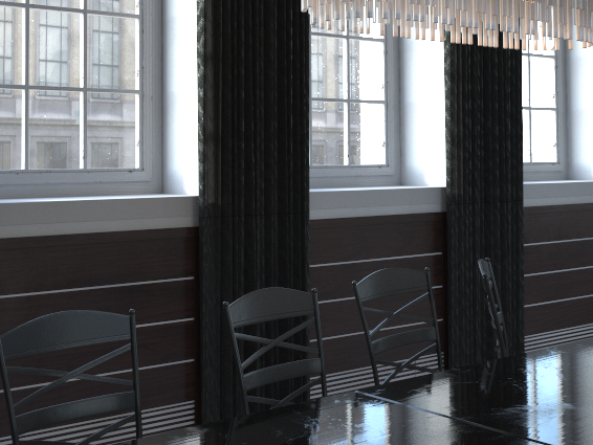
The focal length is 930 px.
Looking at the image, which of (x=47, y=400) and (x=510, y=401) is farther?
(x=47, y=400)

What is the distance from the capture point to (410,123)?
5.14 meters

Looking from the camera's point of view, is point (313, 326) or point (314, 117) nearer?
point (313, 326)

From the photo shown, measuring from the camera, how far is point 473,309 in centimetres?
506

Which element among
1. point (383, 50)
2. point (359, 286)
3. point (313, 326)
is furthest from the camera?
point (383, 50)

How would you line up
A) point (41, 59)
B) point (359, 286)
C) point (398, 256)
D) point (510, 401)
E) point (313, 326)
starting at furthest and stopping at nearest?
point (398, 256), point (313, 326), point (41, 59), point (359, 286), point (510, 401)

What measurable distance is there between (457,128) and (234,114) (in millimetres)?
1446

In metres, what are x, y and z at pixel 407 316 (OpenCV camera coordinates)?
(0.42, 0.35, 3.58)

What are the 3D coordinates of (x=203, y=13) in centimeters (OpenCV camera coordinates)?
(-39, -89, 387)

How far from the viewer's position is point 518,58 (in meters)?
5.16

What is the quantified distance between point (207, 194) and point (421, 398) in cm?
159

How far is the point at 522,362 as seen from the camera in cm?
313

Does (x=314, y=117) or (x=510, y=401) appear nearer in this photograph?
(x=510, y=401)

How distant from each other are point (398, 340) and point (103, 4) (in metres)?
1.95

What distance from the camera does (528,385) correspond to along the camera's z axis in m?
2.82

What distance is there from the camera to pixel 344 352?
15.0 feet

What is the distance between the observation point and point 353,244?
180 inches

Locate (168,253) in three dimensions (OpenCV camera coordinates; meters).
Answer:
(-0.54, 0.13, 3.92)

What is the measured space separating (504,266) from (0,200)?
2.75 metres

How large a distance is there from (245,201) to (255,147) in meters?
0.24

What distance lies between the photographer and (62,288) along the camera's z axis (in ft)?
11.9

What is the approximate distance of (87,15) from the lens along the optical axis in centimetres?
401

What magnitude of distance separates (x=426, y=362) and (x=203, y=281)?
1.52m
